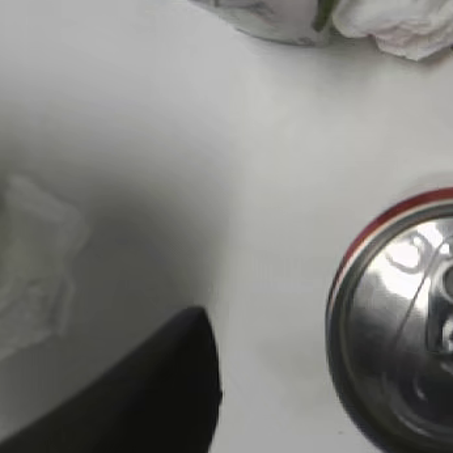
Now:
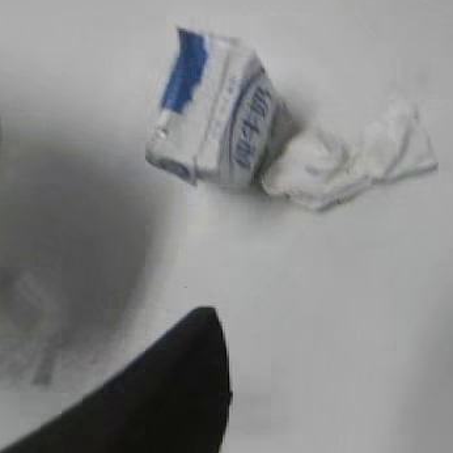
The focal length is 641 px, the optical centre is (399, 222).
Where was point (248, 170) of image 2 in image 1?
out of view
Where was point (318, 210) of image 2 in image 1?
[422, 62]
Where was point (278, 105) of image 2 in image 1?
out of view
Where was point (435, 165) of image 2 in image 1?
out of view
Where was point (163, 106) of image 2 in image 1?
out of view
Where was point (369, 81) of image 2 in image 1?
out of view
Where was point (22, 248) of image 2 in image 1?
[17, 148]
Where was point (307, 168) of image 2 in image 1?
out of view
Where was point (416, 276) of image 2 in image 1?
out of view
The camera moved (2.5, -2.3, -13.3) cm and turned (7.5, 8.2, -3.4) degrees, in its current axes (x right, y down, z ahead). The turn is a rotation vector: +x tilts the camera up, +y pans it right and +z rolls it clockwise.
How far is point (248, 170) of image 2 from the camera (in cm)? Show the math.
Same point in image 1: out of view, so can't triangulate
Estimated depth ~ 35.3 cm
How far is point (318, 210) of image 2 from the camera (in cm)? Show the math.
Same point in image 1: (422, 62)
Lens distortion: small
Corrected for the turn = (422, 62) rotated by (-7.5, -8.2, 3.4) degrees = (337, 147)
Parallax in y = 147 - 210 = -63 px
Pixels from centre = 147 - 222 = -75 px
Depth = (focal length * move down - pixels from centre * move ahead) / parallax = (641 * (-2.3) - (-75) * (-13.3)) / (-63) = (-1474.3 - 997.5) / (-63) = -2471.8 / (-63) = 39.2 cm
